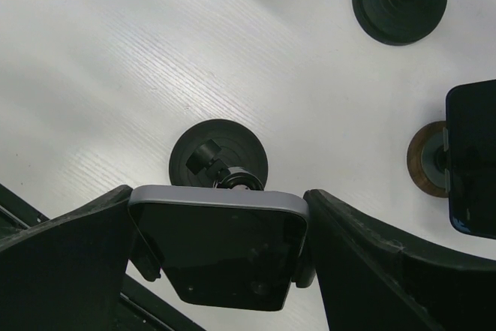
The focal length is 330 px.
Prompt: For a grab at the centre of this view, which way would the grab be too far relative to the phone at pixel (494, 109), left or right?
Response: left

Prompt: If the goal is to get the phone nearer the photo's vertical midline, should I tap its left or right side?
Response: right

